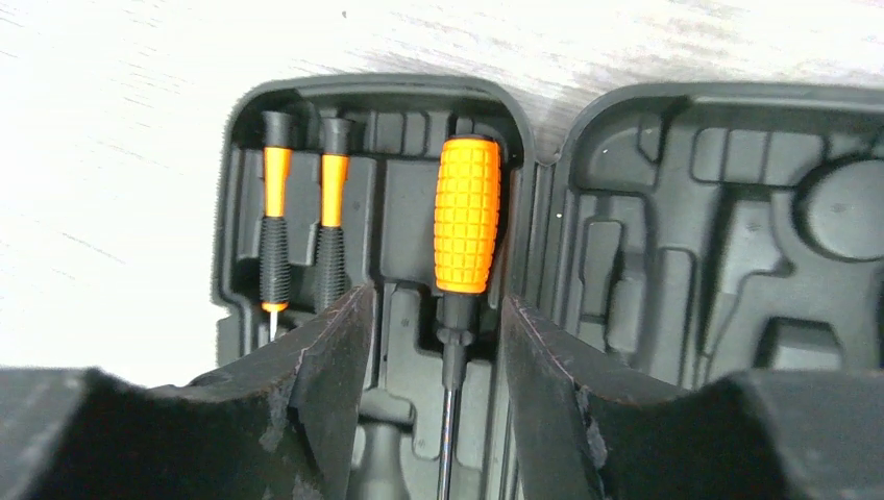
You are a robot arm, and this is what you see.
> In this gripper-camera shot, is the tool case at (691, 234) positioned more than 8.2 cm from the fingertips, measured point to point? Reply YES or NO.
YES
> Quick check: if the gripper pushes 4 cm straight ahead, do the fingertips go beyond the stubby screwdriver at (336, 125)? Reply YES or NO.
NO
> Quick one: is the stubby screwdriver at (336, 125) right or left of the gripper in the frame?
Left
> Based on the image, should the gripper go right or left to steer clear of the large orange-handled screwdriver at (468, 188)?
Left
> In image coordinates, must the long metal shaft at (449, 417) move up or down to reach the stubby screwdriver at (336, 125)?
Up
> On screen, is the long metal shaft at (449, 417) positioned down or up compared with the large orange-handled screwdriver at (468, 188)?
Down
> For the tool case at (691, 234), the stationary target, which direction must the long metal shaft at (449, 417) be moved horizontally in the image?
Right
